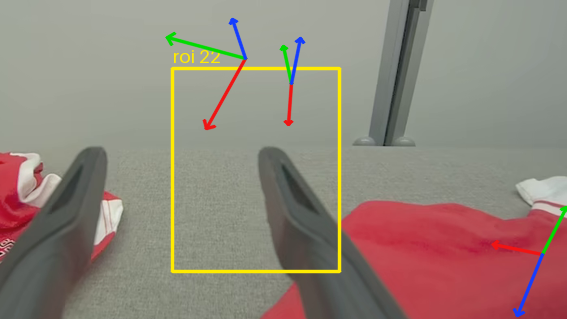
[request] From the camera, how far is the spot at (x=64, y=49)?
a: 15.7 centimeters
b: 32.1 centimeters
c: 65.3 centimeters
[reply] c
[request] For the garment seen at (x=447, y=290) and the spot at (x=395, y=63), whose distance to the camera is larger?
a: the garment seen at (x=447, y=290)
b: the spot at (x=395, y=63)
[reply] b
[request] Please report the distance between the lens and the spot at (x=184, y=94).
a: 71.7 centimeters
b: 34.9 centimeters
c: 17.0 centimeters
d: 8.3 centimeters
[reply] a
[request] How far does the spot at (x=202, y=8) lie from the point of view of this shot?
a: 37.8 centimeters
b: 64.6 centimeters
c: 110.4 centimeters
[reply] b
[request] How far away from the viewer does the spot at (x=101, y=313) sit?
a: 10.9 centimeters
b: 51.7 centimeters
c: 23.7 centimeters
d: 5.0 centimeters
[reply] c
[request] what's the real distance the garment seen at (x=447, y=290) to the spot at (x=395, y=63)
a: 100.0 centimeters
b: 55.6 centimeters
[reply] b
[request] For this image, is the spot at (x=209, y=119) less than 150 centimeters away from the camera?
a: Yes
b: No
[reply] a
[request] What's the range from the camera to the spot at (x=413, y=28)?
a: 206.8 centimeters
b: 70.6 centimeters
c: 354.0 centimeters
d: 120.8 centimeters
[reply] b
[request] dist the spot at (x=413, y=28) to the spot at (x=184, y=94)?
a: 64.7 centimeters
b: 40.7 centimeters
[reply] b
